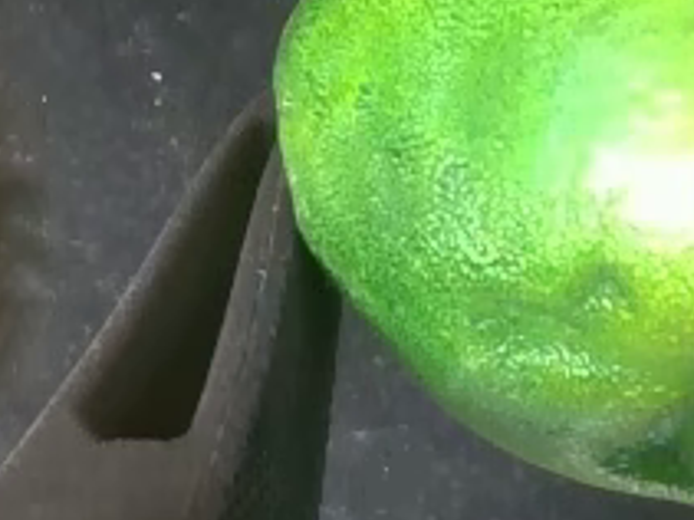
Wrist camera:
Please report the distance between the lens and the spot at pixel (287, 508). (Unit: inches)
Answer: 3.9 in
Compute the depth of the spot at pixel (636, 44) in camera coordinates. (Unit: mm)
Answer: 76 mm
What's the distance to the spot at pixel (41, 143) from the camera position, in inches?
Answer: 5.7 in
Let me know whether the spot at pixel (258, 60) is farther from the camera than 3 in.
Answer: yes
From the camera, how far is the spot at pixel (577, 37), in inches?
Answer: 3.1 in
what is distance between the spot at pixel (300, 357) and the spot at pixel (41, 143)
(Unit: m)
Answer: 0.058 m
